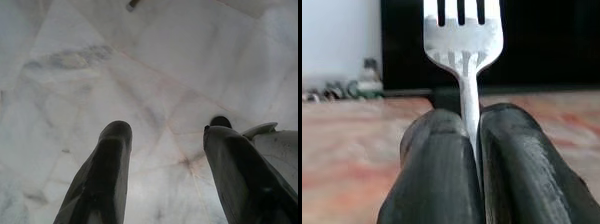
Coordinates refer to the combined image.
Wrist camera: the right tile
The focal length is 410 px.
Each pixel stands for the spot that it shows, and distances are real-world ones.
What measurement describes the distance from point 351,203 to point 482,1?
385mm

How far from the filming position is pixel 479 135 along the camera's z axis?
95mm

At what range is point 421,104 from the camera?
2.948ft

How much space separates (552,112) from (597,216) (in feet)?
2.595

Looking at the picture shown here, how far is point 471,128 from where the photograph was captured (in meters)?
0.100

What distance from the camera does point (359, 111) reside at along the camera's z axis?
846 mm

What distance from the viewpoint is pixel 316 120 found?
0.790m

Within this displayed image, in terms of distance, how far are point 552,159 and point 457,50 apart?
2.04 inches

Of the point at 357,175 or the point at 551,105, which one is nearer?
the point at 357,175

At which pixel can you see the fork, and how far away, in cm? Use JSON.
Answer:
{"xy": [463, 40], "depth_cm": 11.6}

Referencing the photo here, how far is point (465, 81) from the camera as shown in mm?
110

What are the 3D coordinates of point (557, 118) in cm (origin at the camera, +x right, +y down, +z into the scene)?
(20.2, 1.4, 79.7)

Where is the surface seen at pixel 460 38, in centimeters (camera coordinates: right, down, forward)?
(0.2, -2.1, 11.7)

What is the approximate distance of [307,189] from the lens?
1.611 ft

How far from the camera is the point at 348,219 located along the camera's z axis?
16.92 inches

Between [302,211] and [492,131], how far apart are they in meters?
0.414
